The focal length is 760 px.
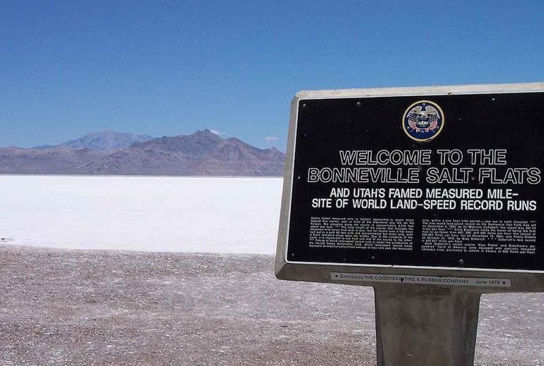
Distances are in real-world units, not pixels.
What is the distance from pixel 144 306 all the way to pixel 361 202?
4307 millimetres

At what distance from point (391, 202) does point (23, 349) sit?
11.1ft

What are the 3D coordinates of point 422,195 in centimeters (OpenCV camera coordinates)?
(86, 7, 437)

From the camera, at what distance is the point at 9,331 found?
21.9ft

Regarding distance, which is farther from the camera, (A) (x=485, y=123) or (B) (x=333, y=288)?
(B) (x=333, y=288)

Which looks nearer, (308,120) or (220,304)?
(308,120)

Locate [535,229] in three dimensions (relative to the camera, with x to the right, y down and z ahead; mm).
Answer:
(1422, 253, 4154)

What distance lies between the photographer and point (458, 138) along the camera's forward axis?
440 cm

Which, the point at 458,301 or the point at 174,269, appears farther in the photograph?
the point at 174,269

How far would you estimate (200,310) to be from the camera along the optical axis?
26.2ft

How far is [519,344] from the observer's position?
6.84m

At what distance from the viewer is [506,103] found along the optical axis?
14.3 ft

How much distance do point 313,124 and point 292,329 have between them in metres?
3.06

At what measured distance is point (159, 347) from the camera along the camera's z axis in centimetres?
625

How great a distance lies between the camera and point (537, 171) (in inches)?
166

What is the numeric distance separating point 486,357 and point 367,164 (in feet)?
8.81

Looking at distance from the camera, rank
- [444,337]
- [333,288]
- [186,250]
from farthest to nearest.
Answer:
[186,250] → [333,288] → [444,337]

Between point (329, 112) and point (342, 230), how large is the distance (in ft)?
2.44

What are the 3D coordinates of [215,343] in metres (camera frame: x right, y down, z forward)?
(-0.48, 1.38, 6.50)

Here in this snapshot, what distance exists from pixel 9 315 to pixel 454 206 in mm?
4874

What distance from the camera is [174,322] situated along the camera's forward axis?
732 centimetres

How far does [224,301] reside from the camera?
8.51 metres

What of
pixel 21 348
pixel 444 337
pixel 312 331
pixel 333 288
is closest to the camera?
pixel 444 337
